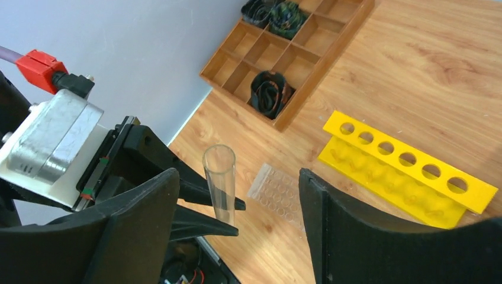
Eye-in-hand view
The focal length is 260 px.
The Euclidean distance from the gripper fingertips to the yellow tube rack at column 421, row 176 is 31.2 centimeters.
